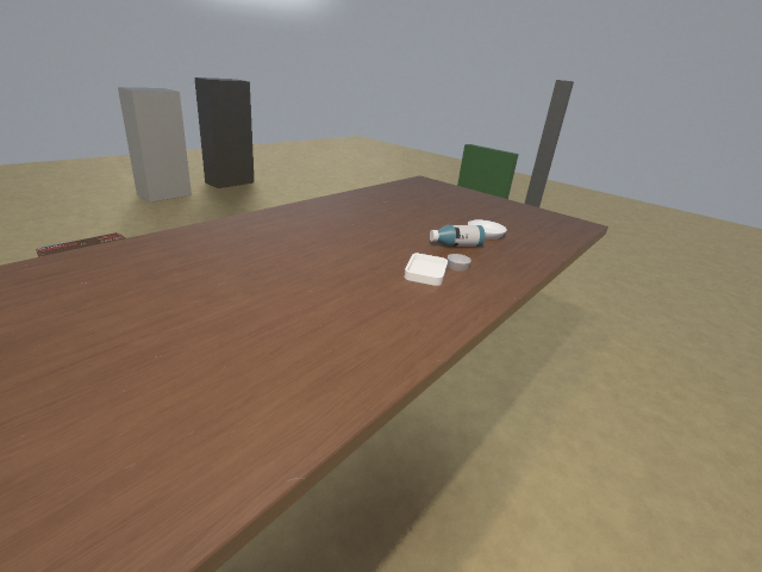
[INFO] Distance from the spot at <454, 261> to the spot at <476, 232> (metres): 0.130 meters
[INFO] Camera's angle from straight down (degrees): 62 degrees
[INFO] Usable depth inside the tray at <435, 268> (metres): 0.014 meters
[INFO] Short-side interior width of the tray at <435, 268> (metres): 0.073 meters
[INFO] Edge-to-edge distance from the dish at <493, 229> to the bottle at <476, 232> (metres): 0.029 meters
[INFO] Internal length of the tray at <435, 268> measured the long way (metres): 0.102 meters
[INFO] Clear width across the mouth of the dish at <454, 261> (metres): 0.053 meters
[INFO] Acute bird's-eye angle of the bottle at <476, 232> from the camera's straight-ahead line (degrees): 74 degrees
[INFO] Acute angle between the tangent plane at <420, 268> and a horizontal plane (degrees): 7 degrees
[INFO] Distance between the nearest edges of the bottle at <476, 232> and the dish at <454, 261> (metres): 0.071 meters
